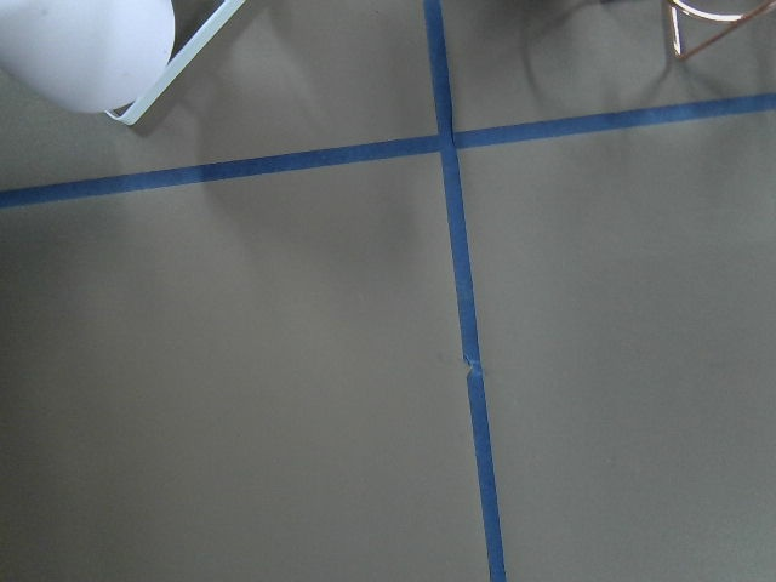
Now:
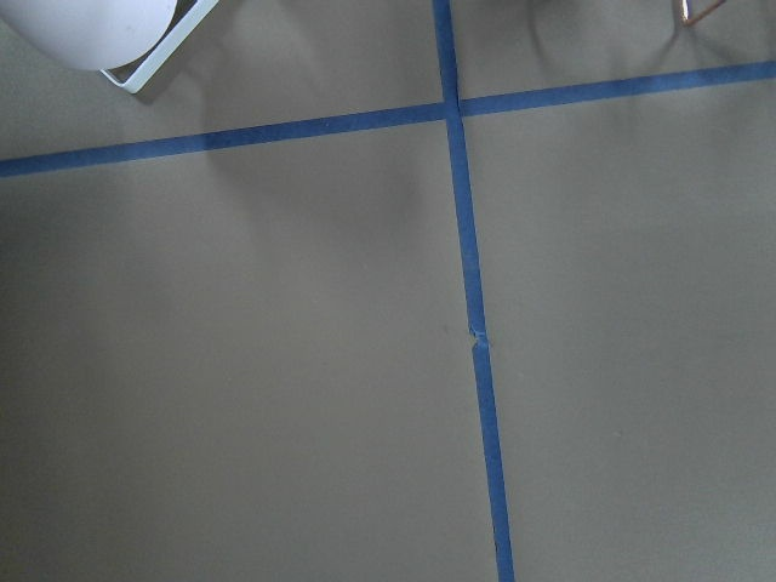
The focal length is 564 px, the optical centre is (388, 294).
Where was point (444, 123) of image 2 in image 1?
[439, 155]
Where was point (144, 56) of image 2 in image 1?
[142, 92]
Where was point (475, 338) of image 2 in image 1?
[470, 367]
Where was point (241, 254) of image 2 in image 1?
[238, 284]
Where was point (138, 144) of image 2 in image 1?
[135, 176]
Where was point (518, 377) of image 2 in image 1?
[512, 405]
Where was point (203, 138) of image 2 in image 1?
[199, 170]
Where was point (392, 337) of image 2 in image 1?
[387, 366]
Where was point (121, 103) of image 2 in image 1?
[118, 135]
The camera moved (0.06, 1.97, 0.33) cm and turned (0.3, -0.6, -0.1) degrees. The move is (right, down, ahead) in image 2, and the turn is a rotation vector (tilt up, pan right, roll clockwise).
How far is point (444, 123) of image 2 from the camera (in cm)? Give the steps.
In image 1: (439, 155)
Lens distortion: small
With the camera's turn undone = (439, 155) rotated by (-0.3, 0.6, 0.1) degrees = (445, 158)
Shift in y = 158 - 123 = 35 px
Pixels from centre = 158 - 294 = -136 px
Depth = (focal length * move down - pixels from centre * move ahead) / shift = (564 * 1.97 - (-136) * 0.33) / 35 = (1111.08 - (-44.88)) / 35 = 1155.96 / 35 = 33.0 cm
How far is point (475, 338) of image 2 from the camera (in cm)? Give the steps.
In image 1: (470, 367)
Lens distortion: small
With the camera's turn undone = (470, 367) rotated by (-0.3, 0.6, 0.1) degrees = (476, 370)
Shift in y = 370 - 338 = 32 px
Pixels from centre = 370 - 294 = 76 px
Depth = (focal length * move down - pixels from centre * move ahead) / shift = (564 * 1.97 - 76 * 0.33) / 32 = (1111.08 - 25.08) / 32 = 1086 / 32 = 33.9 cm
